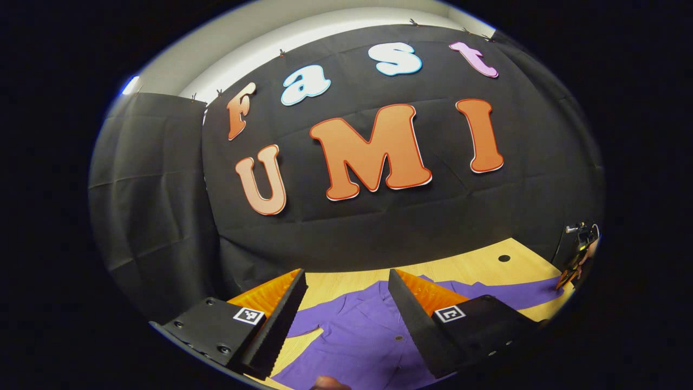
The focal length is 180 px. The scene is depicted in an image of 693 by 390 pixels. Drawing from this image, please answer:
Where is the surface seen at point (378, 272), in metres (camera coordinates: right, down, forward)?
(0.151, 0.383, 0.715)

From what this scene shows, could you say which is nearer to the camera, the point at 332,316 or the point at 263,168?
the point at 332,316

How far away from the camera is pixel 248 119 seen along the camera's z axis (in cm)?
75.4

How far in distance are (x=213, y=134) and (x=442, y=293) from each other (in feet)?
4.49

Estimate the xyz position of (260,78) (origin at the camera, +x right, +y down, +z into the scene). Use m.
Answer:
(-0.499, -0.794, 0.681)

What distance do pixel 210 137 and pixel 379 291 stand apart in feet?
4.62

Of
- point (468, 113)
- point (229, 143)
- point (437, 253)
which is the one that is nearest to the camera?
point (468, 113)

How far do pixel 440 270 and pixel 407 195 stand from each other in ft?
1.27

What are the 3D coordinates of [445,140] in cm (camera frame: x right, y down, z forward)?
(35.8, -23.9, 51.5)

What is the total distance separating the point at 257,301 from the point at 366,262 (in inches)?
28.73

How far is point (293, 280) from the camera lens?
127mm

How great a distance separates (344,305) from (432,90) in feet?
3.22

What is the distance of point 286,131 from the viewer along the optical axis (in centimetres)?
68.1

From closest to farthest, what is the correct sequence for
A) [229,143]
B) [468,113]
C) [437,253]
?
[468,113], [437,253], [229,143]

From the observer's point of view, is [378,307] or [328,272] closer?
[378,307]

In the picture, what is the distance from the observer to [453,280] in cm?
47.7

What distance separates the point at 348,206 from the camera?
2.239 ft

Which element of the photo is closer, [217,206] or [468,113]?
[468,113]

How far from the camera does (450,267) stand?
0.57m

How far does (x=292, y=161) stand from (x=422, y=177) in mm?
521

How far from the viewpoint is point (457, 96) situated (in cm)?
45.4

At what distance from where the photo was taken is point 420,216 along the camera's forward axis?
0.62 m

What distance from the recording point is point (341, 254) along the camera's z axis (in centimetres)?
76.7
